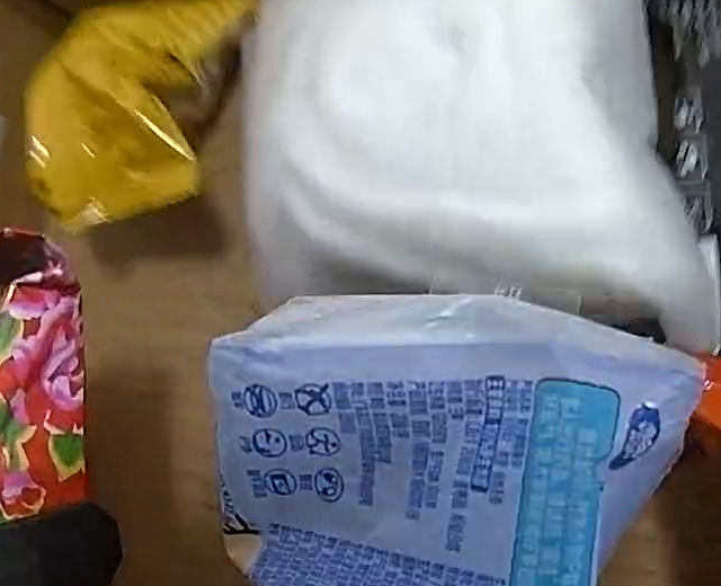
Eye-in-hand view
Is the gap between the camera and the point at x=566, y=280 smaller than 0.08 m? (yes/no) no
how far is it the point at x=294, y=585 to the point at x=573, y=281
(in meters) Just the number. 0.074
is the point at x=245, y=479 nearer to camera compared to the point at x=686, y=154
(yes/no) yes
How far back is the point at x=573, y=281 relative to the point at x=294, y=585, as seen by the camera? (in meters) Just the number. 0.039
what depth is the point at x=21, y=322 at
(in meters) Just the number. 0.135
